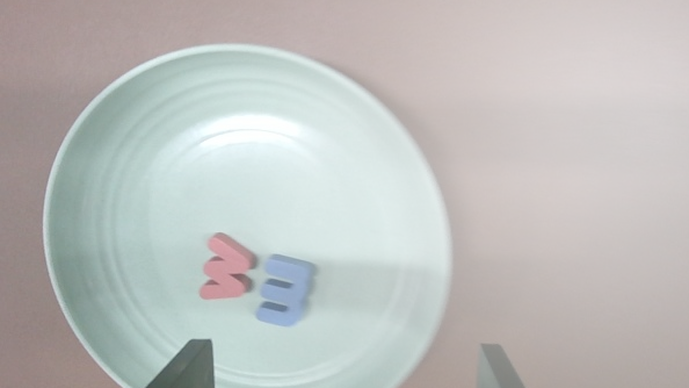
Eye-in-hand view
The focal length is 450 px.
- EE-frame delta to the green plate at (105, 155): Left by 0.124 metres, up by 0.076 metres and forward by 0.065 metres.
